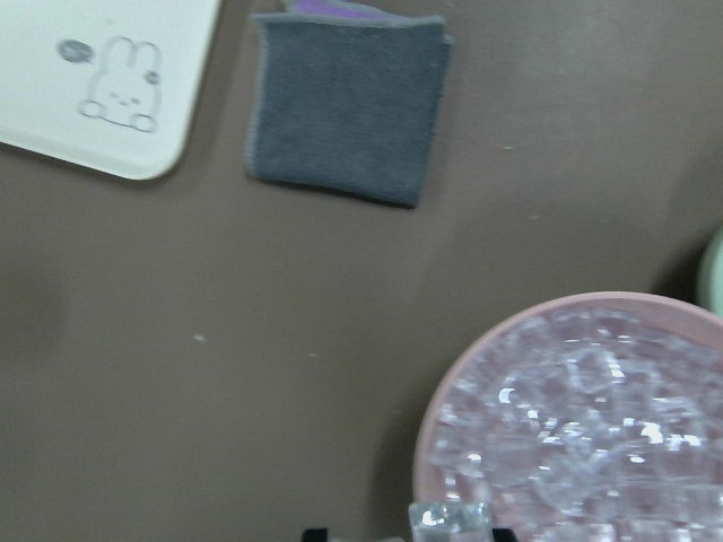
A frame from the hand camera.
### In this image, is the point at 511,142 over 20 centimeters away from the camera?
yep

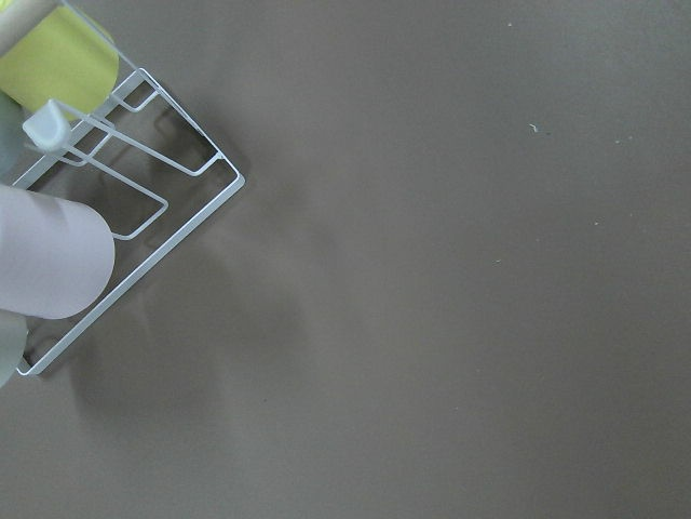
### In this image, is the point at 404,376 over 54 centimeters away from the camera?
nope

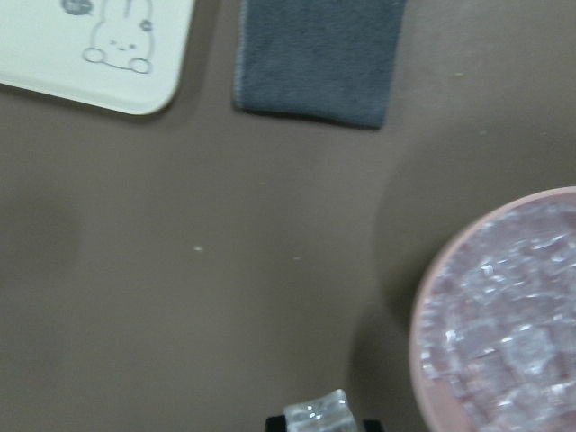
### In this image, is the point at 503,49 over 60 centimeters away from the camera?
nope

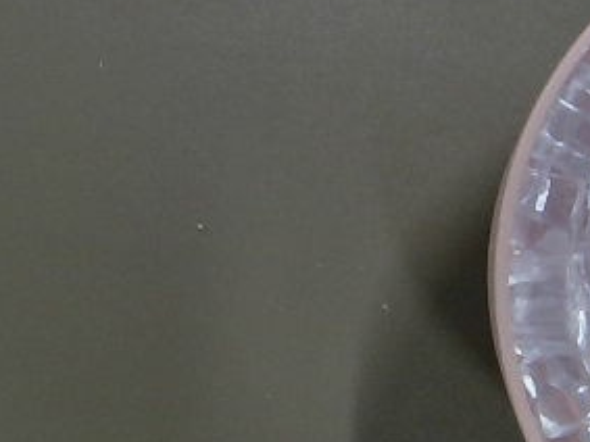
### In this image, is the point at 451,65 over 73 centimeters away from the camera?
nope

